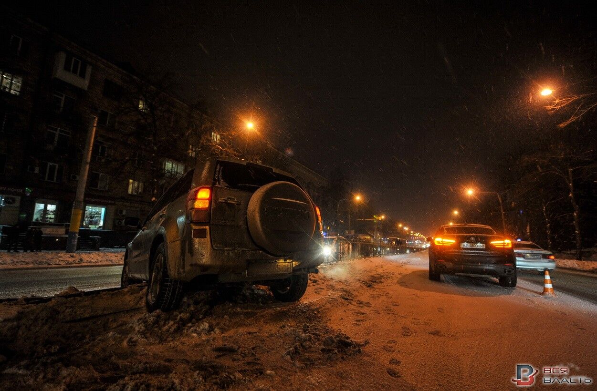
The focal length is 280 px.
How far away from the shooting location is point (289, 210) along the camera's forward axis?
11.7 feet

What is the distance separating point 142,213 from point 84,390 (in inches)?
1270

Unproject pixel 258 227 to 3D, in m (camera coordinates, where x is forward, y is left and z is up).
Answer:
(3.26, 0.47, -0.38)

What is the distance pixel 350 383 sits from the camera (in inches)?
83.1

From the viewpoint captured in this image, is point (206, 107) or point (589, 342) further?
point (206, 107)

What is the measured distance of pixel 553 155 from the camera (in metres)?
23.6

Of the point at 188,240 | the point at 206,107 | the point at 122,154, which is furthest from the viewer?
the point at 122,154

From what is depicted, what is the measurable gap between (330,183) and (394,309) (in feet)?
202

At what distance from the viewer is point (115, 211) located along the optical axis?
1106 inches

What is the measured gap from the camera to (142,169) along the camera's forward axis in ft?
100

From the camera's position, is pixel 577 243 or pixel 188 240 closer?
pixel 188 240

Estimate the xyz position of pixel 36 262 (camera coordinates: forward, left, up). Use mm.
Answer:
(10719, 10098, -2580)

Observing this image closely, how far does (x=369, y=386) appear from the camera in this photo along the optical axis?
209cm

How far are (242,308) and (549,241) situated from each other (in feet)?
132

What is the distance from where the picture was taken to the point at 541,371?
2498 millimetres

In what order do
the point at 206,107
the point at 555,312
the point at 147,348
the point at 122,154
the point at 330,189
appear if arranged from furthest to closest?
the point at 330,189 → the point at 122,154 → the point at 206,107 → the point at 555,312 → the point at 147,348

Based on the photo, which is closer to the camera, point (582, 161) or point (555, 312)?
point (555, 312)

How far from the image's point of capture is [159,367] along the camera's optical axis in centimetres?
214

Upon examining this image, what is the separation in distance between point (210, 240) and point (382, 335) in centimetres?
228

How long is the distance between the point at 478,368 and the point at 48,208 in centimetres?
3150

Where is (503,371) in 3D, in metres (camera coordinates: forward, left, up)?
(2.47, -1.82, -1.56)

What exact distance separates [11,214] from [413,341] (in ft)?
99.7

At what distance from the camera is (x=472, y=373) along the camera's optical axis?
7.83ft
